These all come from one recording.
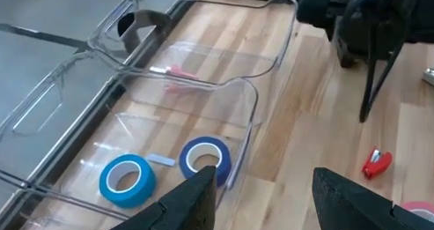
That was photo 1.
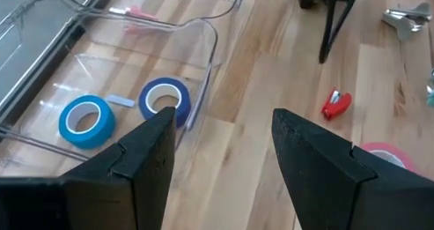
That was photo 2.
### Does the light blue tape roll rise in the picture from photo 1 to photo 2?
yes

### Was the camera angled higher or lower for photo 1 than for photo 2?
higher

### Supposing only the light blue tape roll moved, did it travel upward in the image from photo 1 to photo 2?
yes

